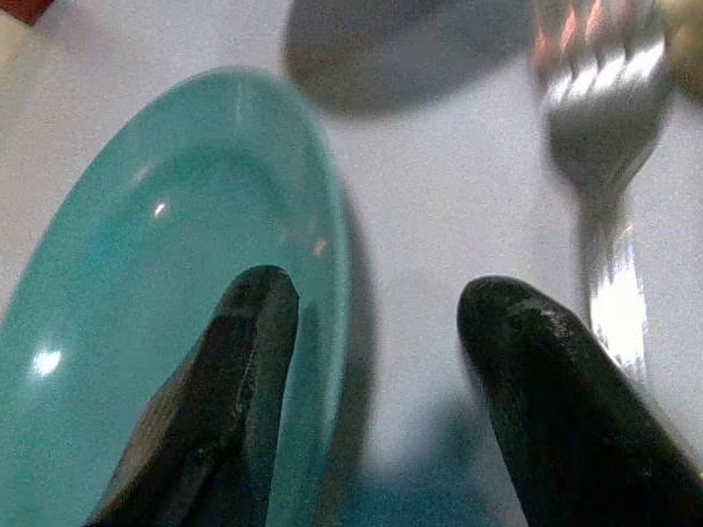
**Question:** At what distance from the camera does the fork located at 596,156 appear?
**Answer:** 0.105 metres.

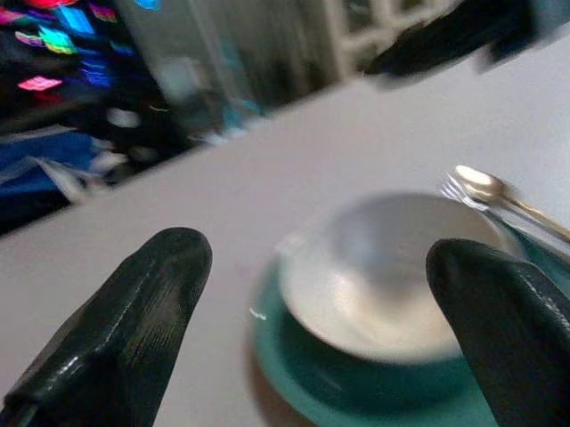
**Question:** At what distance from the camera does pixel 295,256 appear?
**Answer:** 0.295 metres.

